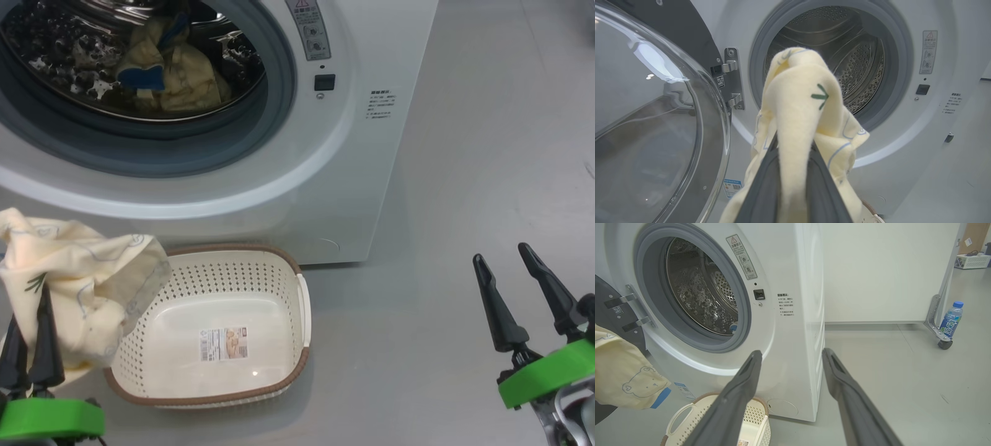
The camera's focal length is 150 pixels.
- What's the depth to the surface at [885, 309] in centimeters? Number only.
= 81.9
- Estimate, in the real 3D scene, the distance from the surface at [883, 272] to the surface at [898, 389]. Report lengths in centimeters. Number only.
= 53.6
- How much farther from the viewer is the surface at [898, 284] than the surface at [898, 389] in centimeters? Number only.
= 14.5
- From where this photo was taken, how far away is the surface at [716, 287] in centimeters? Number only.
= 64.7
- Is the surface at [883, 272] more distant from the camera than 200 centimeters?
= No
